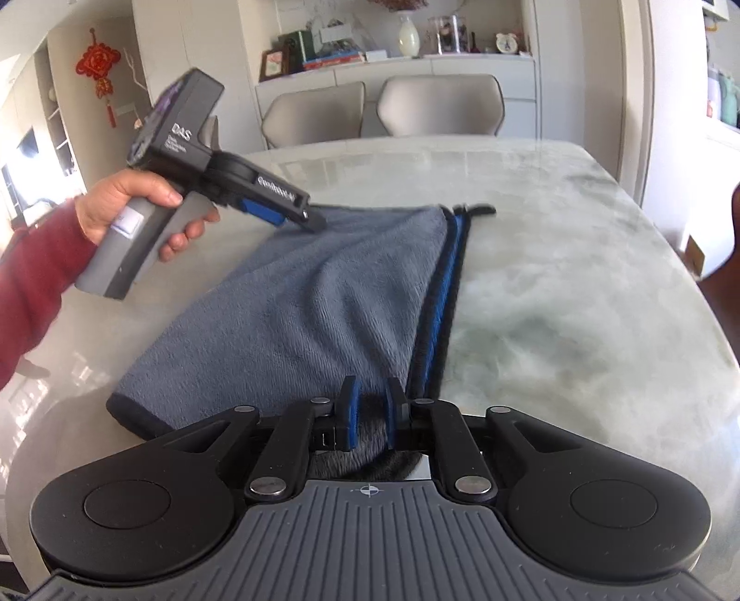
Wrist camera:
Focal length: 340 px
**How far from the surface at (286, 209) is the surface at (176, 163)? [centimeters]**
9.6 cm.

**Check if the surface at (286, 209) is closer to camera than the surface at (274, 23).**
Yes.

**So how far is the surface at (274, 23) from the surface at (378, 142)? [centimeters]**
145.3 cm.

